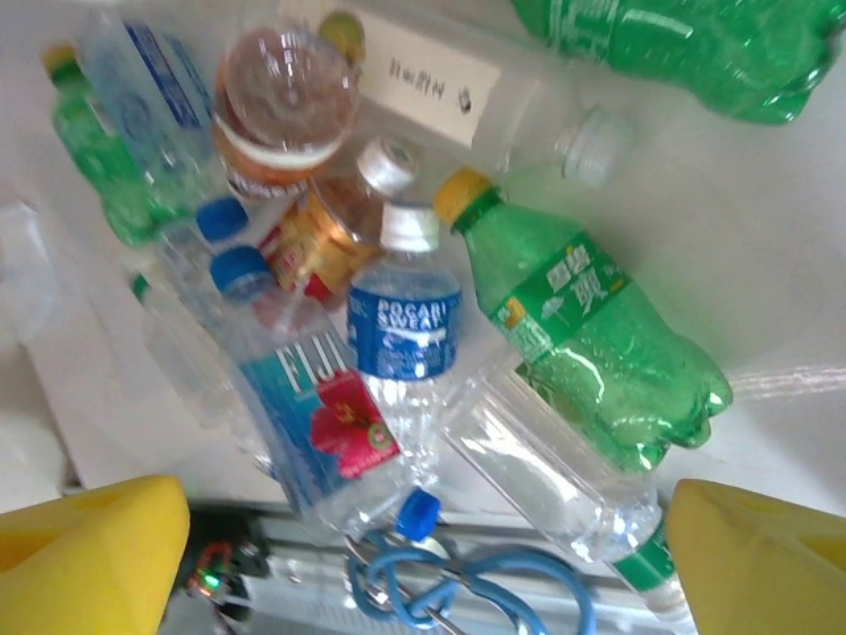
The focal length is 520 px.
To pass between the blue cap at pixel x=421, y=508 and the green bottle at pixel x=632, y=384 without going around either, which side of the blue cap at pixel x=421, y=508 should the fingers skim past, left or right?
Right.
Suppose the image is rotated 180 degrees. Which of the blue cap at pixel x=421, y=508 or the green bottle at pixel x=632, y=384 would end up nearer the top edge?
The blue cap.
Which side of the gripper, from the camera's view, would an incorrect description put the green bottle at pixel x=632, y=384 on, left or right?
Left.
Cutting away the image from the bottom up, is the white cap at pixel x=386, y=162 gone before the green bottle at pixel x=632, y=384?
No.
With a depth crop keeping only points farther than some threshold, which of the blue cap at pixel x=421, y=508 or the green bottle at pixel x=632, y=384 could be kept while the other is removed?
The blue cap.
